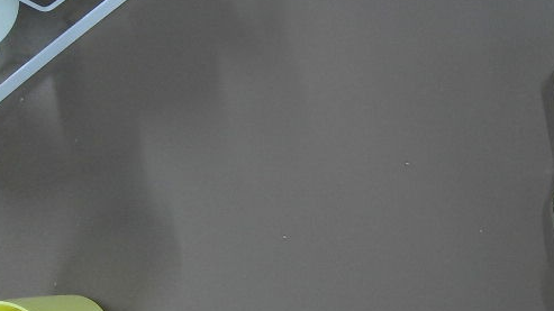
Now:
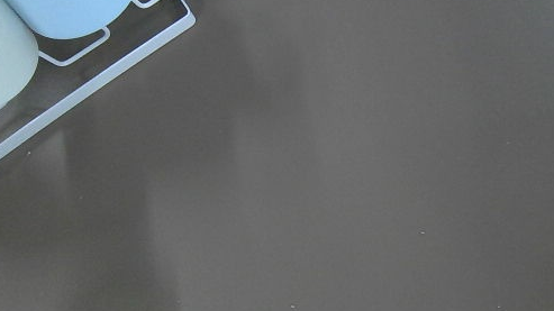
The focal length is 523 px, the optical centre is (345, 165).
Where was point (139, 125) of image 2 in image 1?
[127, 67]
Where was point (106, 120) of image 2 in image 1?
[93, 64]
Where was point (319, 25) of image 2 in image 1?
out of view
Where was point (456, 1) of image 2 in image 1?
out of view
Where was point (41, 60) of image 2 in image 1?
[22, 5]
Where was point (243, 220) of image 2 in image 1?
[233, 157]
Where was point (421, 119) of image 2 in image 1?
[405, 52]
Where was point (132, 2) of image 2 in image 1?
out of view
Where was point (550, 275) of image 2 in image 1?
[530, 200]
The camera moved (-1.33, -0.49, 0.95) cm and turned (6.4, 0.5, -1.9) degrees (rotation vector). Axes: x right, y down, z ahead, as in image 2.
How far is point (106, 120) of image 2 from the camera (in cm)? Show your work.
Match in image 1: (93, 64)
Lens distortion: small
With the camera's turn undone = (93, 64) rotated by (-6.4, -0.5, 1.9) degrees = (94, 115)
Parallax in x = 94 - 106 = -12 px
Pixels from centre = 94 - 345 = -251 px
Depth = (focal length * move right - pixels from centre * move ahead) / parallax = (523 * (-1.33) - (-251) * 0.95) / (-12) = (-695.59 - (-238.45)) / (-12) = -457.14 / (-12) = 38.1 cm
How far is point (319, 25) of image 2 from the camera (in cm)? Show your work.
Match in image 1: out of view, so can't triangulate
Depth by eye ≈ 38.8 cm
